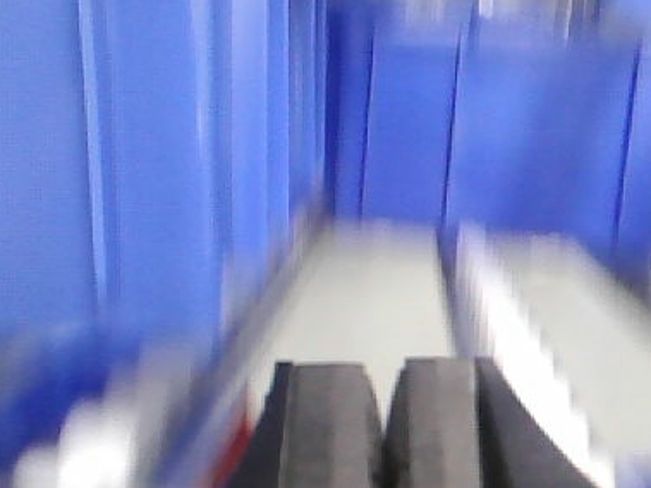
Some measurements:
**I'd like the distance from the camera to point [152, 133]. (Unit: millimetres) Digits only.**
254

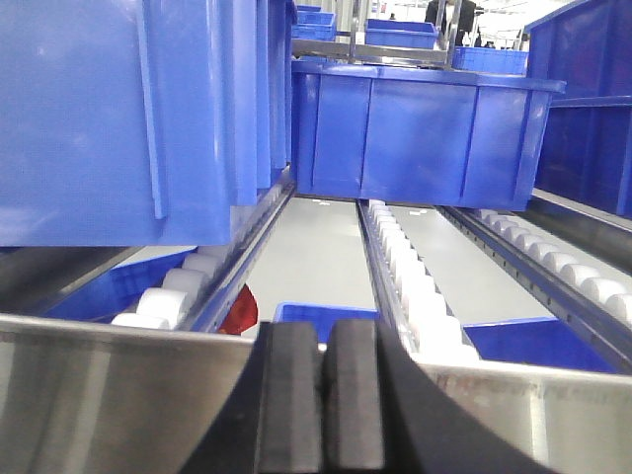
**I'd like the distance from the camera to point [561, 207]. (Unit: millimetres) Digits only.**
620

